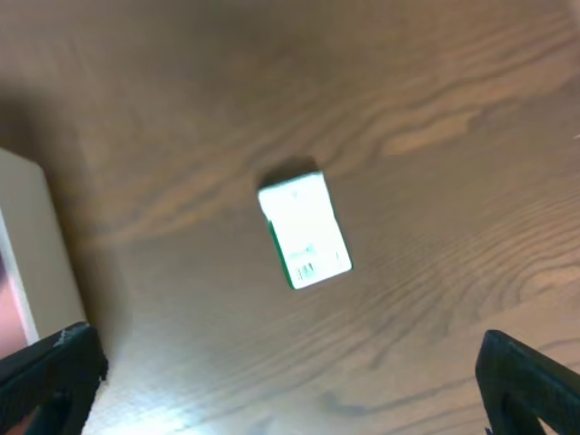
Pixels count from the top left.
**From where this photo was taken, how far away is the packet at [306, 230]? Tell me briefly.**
About 32.3 cm from the camera.

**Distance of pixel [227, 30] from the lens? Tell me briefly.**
34.9 cm from the camera.

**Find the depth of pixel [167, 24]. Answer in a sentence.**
I'd estimate 34.0 cm.

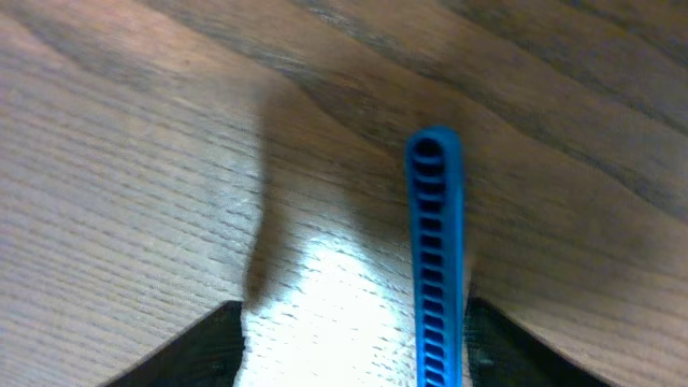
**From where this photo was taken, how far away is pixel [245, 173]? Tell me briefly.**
About 8.9 cm from the camera.

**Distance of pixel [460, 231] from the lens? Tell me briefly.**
8.7 cm from the camera.

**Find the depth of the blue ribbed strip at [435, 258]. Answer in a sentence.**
I'd estimate 8.8 cm.

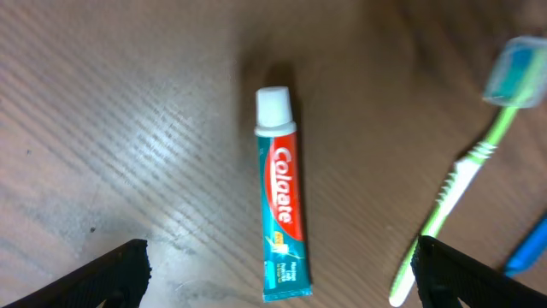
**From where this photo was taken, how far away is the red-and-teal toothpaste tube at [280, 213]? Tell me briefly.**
About 15.9 cm from the camera.

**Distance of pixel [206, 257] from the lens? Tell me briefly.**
18.8 cm from the camera.

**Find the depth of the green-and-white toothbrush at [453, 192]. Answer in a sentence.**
I'd estimate 17.9 cm.

